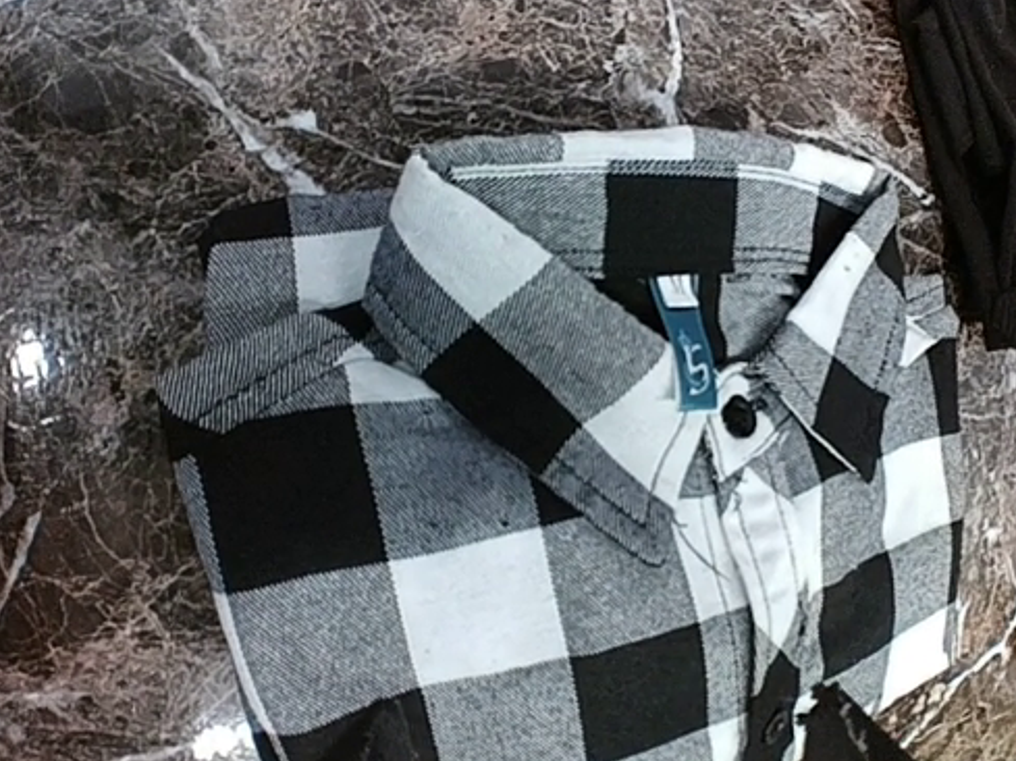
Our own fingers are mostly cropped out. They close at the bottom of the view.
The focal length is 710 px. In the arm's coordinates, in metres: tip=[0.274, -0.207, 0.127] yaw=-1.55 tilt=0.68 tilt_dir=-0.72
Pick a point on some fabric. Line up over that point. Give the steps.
Fabric: pixel (466, 512)
Where the gripper would land: (458, 606)
Offset right in the image ~ 0.002 m
Offset up in the image ~ 0.022 m
Image right, in the arm's axes = (cos(yaw), sin(yaw)) = (cos(-1.55), sin(-1.55)) = (0.021, -1.000)
Image up, in the arm's axes = (-sin(yaw), cos(yaw)) = (1.000, 0.021)
Move = offset right * image right + offset up * image up = 0.002 * (0.021, -1.000) + 0.022 * (1.000, 0.021) = (0.022, -0.002) m
Goal = tip + move = (0.274, -0.207) + (0.022, -0.002) = (0.296, -0.209) m
Distance to move = sqrt(0.022**2 + (-0.002)**2) = 0.022 m
Lined up before moving (within 0.02 m)? 0.022 >= 0.02, so no
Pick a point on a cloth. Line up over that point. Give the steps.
Cloth: pixel (1010, 55)
Where the gripper would land: (458, 606)
Offset right in the image ~ 0.262 m
Offset up in the image ~ 0.207 m
Image right, in the arm's axes = (cos(yaw), sin(yaw)) = (cos(-1.55), sin(-1.55)) = (0.021, -1.000)
Image up, in the arm's axes = (-sin(yaw), cos(yaw)) = (1.000, 0.021)
Move = offset right * image right + offset up * image up = 0.262 * (0.021, -1.000) + 0.207 * (1.000, 0.021) = (0.213, -0.258) m
Goal = tip + move = (0.274, -0.207) + (0.213, -0.258) = (0.487, -0.465) m
Distance to move = sqrt(0.213**2 + (-0.258)**2) = 0.335 m
Lined up before moving (within 0.02 m)? 0.335 >= 0.02, so no
